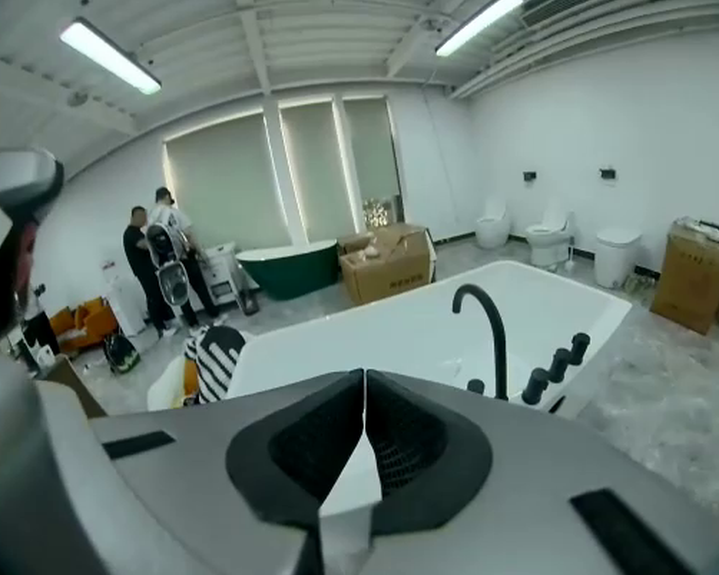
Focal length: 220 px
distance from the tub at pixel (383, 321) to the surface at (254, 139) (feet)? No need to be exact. 10 feet
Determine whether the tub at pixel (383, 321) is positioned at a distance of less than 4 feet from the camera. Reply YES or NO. YES
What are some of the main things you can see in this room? There are bathtubs, toilets, cardboard boxes, a black faucet, window blinds and some people.
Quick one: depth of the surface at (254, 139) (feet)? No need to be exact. 8 feet
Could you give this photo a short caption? A gripper's view of a bathroom fixtures room
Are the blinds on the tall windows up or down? The blinds are pulled down over the windows.
